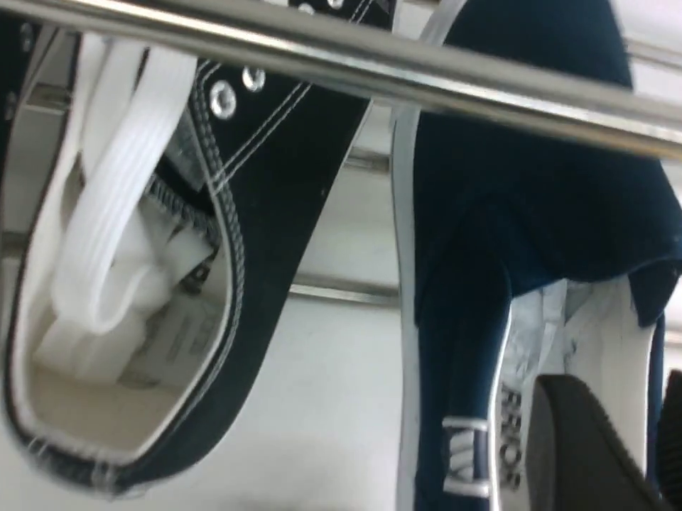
How far apart are the spot at (x=385, y=339) and the spot at (x=469, y=361) in real space, point to point?
Options: 27.9 centimetres | 15.9 centimetres
Answer: 15.9 centimetres
Camera-to-spot at (x=243, y=346) range?
Options: 17.8 centimetres | 9.1 centimetres
Answer: 17.8 centimetres
Is the spot at (x=385, y=339) nearer the camera than the spot at (x=676, y=446), or is it the reverse?
Options: the spot at (x=385, y=339) | the spot at (x=676, y=446)
Answer: the spot at (x=676, y=446)
What's the range from the camera to the spot at (x=299, y=360)?
Options: 21.7 centimetres | 44.0 centimetres | 30.9 centimetres | 62.6 centimetres
Answer: 30.9 centimetres
